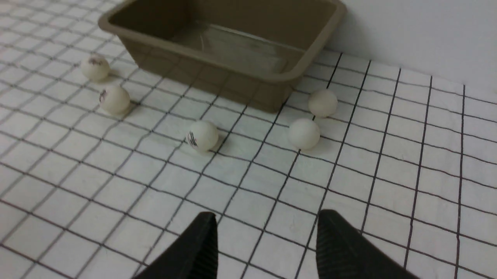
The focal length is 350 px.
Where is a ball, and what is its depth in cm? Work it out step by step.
Position in the image: (304, 133)
Opposite edges: (287, 134), (320, 134)
Apparent size = 320 - 287 = 33 px
Real size ~ 3.9 cm
Distance from the camera = focal length * real size / apparent size = 350 * 3.9 / 33 = 41.4 cm
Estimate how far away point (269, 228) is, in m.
0.372
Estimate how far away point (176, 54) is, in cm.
46.1
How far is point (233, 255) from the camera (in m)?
0.351
